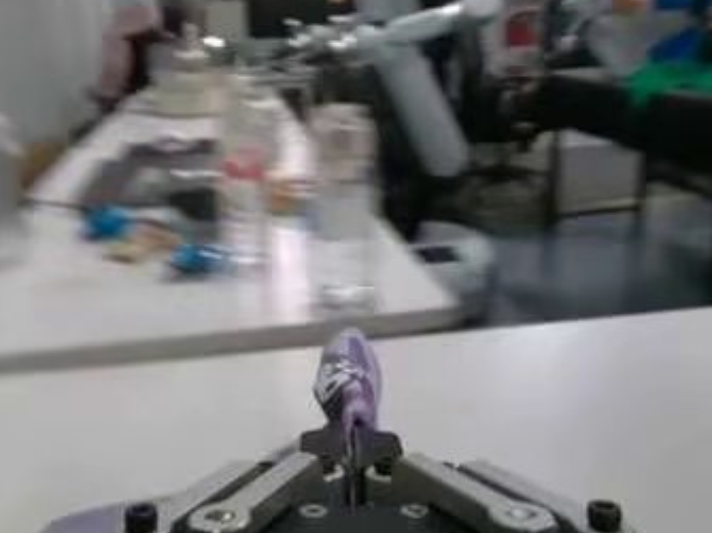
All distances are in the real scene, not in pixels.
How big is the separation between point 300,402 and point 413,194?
1.992m

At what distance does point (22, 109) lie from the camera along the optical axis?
3.449 metres

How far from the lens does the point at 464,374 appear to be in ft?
1.972

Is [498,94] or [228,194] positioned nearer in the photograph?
[228,194]

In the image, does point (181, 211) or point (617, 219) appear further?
point (617, 219)

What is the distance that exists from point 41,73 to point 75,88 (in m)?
0.836

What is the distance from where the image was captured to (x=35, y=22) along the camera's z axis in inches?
148.71

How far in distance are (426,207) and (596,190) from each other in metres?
1.804

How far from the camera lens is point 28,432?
20.75 inches

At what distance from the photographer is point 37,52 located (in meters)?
3.783

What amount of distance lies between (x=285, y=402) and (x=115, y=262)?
0.436 m

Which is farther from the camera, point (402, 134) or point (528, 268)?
point (528, 268)

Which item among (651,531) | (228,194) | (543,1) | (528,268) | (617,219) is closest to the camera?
(651,531)

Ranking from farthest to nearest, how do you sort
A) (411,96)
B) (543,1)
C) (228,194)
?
(543,1), (411,96), (228,194)

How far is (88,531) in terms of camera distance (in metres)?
0.403

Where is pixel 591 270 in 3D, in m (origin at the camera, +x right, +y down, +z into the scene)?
(0.983, 0.019, 3.017)

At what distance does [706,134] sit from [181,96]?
1.676 meters

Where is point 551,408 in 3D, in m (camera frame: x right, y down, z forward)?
(0.149, 0.110, 0.550)

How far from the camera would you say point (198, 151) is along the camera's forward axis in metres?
1.554

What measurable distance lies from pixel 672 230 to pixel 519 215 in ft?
2.385

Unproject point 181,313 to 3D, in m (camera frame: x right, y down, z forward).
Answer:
(-0.187, 0.050, 0.736)

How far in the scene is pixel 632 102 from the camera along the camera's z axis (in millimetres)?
2621

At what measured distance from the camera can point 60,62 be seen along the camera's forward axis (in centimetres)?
423.1
